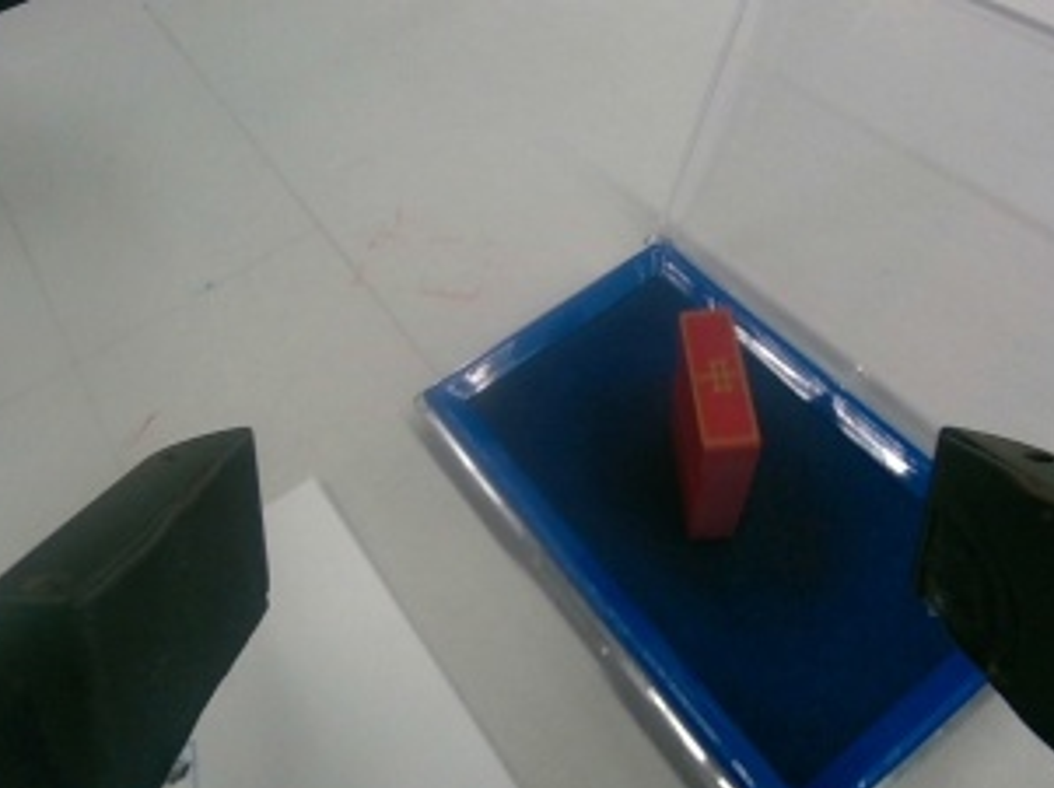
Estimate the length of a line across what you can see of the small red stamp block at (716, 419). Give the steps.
True span ~ 4.9 cm
Edges: (716, 309), (716, 537)
Span in the image = 537 - 309 = 228 px
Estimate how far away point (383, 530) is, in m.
0.20
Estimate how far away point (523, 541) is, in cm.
19.2
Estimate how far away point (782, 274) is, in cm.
22.4
